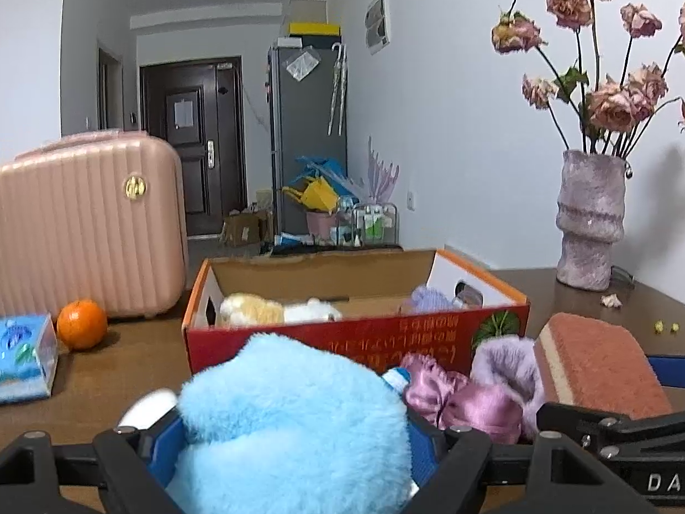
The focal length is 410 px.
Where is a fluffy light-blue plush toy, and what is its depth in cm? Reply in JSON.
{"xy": [295, 434], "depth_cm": 11.7}
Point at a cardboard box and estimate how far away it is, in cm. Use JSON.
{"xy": [368, 286], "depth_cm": 57.3}
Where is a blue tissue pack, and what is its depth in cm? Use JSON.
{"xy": [6, 358], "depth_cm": 32.6}
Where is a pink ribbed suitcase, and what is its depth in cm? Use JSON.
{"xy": [86, 216], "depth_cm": 46.0}
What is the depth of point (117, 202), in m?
0.46
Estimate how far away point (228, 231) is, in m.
4.27
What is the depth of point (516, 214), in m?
1.12
